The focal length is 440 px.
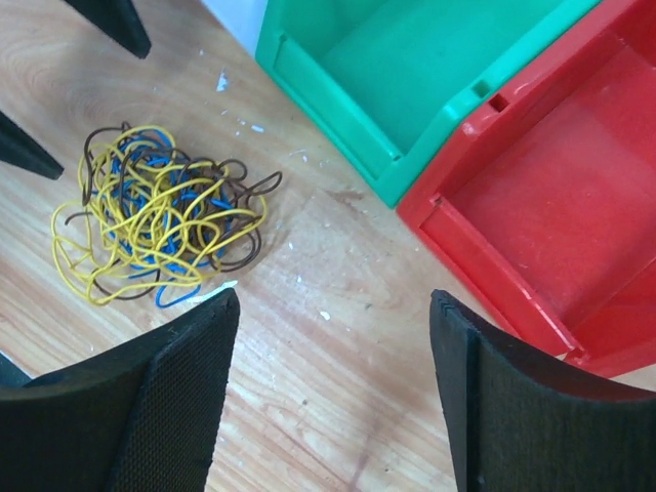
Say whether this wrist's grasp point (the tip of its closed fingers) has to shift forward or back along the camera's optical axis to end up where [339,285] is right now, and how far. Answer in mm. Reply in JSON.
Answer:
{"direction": "forward", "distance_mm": 110}

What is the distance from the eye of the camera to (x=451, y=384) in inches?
4.54

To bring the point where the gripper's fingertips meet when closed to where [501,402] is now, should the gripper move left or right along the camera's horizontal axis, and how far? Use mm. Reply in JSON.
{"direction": "right", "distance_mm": 29}

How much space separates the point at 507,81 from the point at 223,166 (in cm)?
17.4

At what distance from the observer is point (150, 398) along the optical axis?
0.09m

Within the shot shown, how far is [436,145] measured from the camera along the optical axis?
193 mm

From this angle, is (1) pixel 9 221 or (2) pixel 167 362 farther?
(1) pixel 9 221

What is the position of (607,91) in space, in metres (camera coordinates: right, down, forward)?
(0.161, -0.089, 0.242)

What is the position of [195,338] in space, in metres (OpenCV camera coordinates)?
(-0.032, 0.022, 0.108)

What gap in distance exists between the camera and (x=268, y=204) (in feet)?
0.90

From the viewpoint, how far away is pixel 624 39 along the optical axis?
0.24 m

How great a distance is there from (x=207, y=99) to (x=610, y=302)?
27.1cm

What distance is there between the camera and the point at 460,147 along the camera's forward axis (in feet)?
0.60

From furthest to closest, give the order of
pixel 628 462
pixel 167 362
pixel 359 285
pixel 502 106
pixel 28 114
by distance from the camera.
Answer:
pixel 28 114
pixel 359 285
pixel 502 106
pixel 167 362
pixel 628 462

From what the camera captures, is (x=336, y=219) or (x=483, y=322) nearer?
(x=483, y=322)

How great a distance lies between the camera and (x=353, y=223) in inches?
10.35

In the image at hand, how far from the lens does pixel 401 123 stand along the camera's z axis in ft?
0.86

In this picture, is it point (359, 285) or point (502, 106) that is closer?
point (502, 106)

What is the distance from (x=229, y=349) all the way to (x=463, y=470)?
75 millimetres

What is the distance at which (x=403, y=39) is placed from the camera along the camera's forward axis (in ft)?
0.89

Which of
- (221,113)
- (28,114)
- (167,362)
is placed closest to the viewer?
(167,362)

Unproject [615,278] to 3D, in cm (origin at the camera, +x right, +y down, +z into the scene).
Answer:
(15.6, 1.8, 22.9)

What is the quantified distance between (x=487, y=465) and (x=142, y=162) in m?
0.23

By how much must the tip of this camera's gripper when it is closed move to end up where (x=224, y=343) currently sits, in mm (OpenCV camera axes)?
(-33, 10, -17)

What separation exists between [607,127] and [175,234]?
249mm

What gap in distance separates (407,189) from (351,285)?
2.79 inches

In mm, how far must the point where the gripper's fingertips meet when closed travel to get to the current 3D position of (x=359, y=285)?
109
